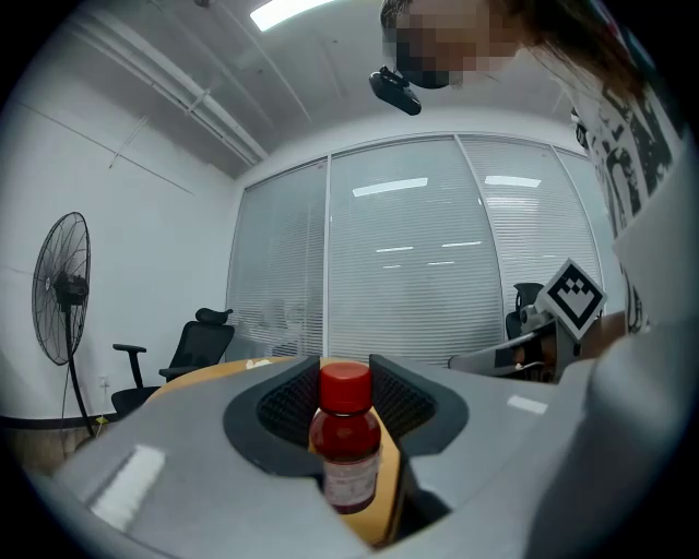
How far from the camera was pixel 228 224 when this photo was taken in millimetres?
1592

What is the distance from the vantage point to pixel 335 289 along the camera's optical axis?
1.085 metres

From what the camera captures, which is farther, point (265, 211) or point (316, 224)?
point (265, 211)

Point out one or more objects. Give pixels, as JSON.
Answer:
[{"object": "small bottle", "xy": [346, 443]}]

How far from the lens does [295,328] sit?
44.75 inches

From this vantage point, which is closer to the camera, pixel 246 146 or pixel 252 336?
pixel 252 336

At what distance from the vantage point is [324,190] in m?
1.256

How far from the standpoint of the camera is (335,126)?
137.3 cm

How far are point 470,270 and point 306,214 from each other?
123.6 centimetres

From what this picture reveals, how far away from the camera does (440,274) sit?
0.900 m

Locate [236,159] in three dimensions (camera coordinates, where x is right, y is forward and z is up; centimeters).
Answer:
(-149.6, 169.3, 161.7)

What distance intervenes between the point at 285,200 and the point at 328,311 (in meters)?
1.080

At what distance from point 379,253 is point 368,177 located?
63.8cm

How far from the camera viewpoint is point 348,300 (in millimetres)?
1046

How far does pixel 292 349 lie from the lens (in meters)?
1.119

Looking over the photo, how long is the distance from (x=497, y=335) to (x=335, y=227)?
49.59 inches

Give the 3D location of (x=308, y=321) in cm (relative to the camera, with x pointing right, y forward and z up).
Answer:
(-26.8, 111.1, -29.6)

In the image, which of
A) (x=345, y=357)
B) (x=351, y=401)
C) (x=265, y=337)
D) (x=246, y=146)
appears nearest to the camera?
(x=351, y=401)
